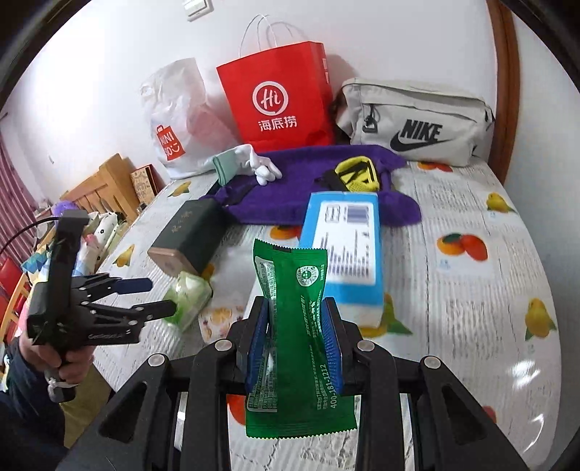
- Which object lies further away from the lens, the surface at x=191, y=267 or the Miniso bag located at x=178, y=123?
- the Miniso bag located at x=178, y=123
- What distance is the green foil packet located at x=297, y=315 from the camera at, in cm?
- 12.1 cm
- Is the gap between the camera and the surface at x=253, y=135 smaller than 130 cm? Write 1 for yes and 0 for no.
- 1
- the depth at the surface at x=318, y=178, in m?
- 0.388 m
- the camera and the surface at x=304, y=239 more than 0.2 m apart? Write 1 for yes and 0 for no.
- 1
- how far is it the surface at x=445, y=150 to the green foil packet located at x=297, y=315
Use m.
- 0.469 m
